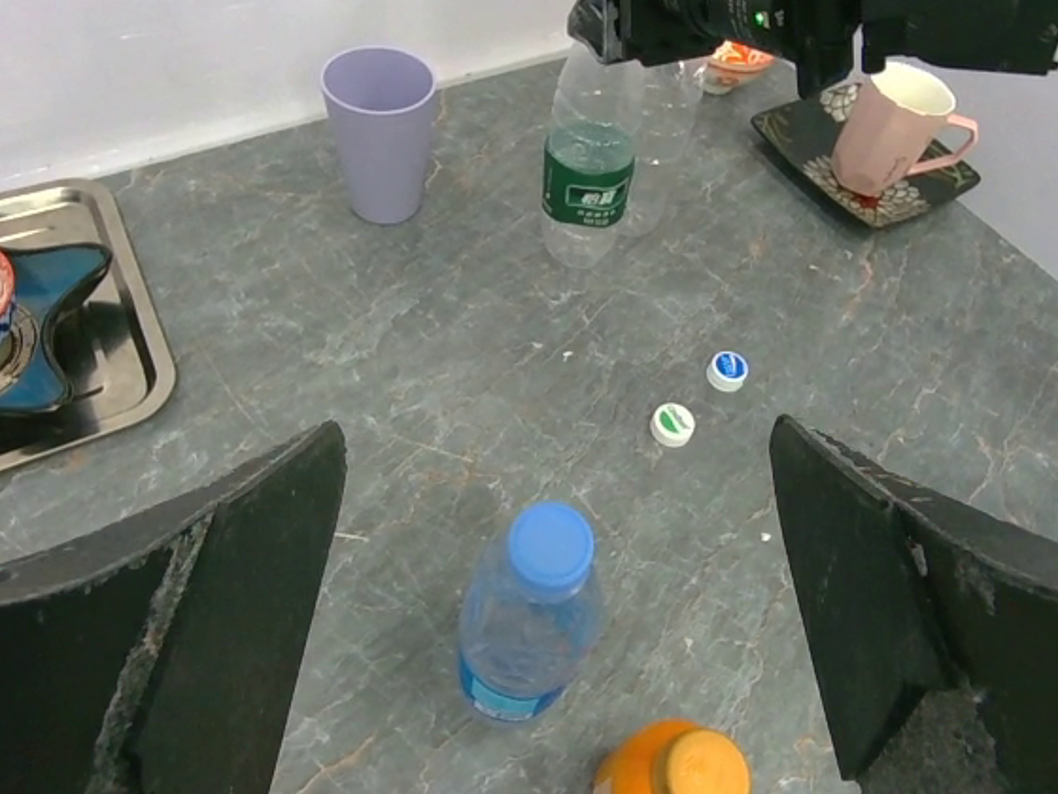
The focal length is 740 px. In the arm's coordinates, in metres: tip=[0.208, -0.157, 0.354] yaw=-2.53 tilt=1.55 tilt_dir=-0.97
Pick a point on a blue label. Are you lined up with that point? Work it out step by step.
Blue label: at (503, 707)
Where the gripper would land if lowered straight down: (480, 752)
Gap right in the picture ≈ 0.007 m
Gap up in the picture ≈ 0.007 m
Picture right, in the arm's axes = (cos(yaw), sin(yaw)) = (cos(-2.53), sin(-2.53)) = (-0.819, -0.574)
Picture up, in the arm's axes = (-sin(yaw), cos(yaw)) = (0.574, -0.819)
Move = gap right × picture right + gap up × picture up = 0.007 × (-0.819, -0.574) + 0.007 × (0.574, -0.819) = (-0.002, -0.010) m
Target = tip + move = (0.208, -0.157) + (-0.002, -0.010) = (0.206, -0.167) m
Distance to move = √((-0.002)² + (-0.010)²) = 0.010 m
Lined up (within 0.02 m)? 0.010 < 0.02, so yes
